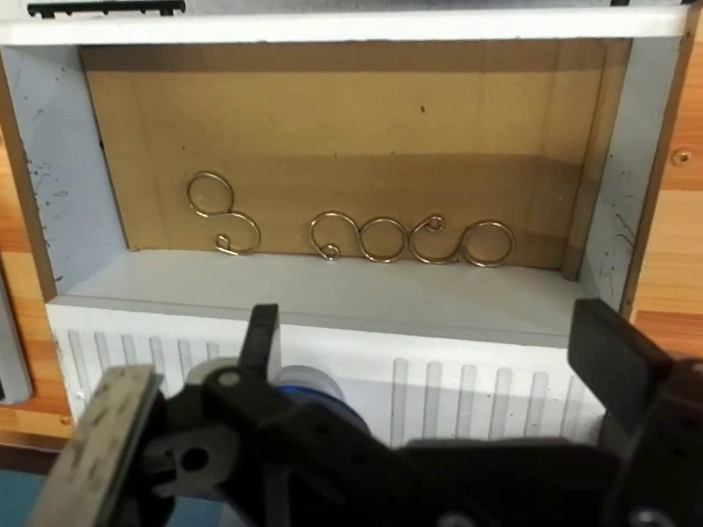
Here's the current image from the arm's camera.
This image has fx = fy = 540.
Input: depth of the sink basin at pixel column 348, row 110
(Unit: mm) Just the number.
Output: 348
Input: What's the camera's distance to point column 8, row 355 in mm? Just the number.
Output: 333
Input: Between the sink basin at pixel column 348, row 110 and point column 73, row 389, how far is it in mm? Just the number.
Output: 256
